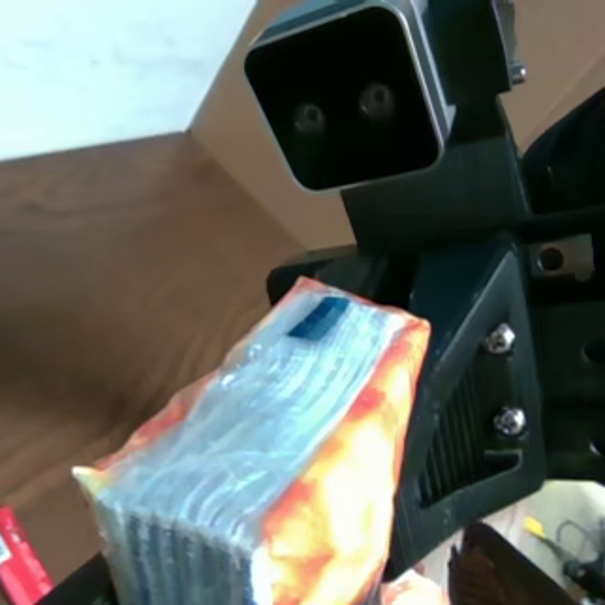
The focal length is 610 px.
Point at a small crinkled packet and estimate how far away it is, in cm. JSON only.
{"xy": [241, 495], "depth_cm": 6.2}
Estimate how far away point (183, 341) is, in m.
0.702
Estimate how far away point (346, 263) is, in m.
0.169
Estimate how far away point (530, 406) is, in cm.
15.4
